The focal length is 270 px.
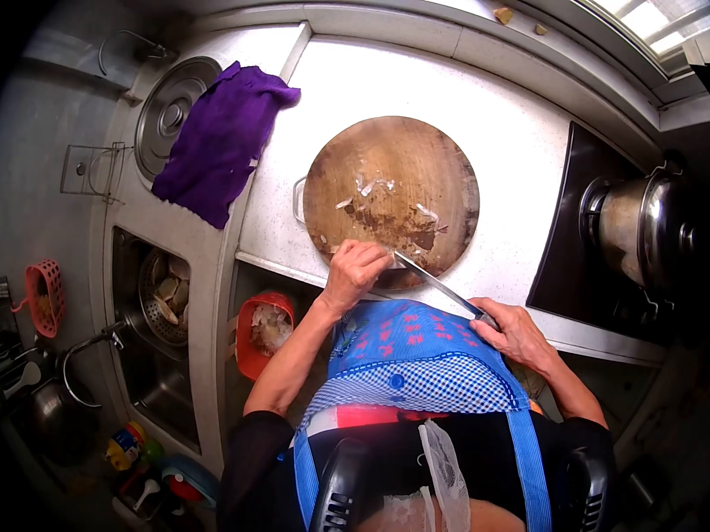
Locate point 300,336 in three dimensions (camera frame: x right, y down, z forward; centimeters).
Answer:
(-8.4, 10.6, 39.9)

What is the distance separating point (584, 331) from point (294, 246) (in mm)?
737

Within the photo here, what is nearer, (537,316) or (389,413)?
(389,413)

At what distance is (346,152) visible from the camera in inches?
18.51

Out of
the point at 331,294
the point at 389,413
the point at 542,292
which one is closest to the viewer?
the point at 389,413

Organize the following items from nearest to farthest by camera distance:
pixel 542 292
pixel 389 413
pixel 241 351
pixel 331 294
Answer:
1. pixel 389 413
2. pixel 331 294
3. pixel 542 292
4. pixel 241 351

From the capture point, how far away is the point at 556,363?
28.0cm

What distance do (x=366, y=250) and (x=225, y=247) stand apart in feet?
1.029

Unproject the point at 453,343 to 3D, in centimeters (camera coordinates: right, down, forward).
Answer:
(11.3, 9.2, 29.5)

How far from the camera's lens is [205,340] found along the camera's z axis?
0.574 m

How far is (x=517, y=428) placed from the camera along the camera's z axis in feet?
0.557

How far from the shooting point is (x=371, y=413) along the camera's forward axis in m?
0.221

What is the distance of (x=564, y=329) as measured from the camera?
500 mm

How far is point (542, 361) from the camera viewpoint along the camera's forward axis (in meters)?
0.282

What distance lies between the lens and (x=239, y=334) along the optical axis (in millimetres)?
696

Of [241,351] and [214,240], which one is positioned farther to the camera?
[241,351]

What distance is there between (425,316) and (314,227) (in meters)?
0.260

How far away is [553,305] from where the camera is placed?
49.2 centimetres

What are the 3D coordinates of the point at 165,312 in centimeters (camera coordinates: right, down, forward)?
(-65.2, 15.7, 76.1)

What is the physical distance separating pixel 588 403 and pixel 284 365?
460 millimetres

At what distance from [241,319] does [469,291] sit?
57.1cm

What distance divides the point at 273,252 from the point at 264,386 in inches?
11.41

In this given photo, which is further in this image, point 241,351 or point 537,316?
point 241,351
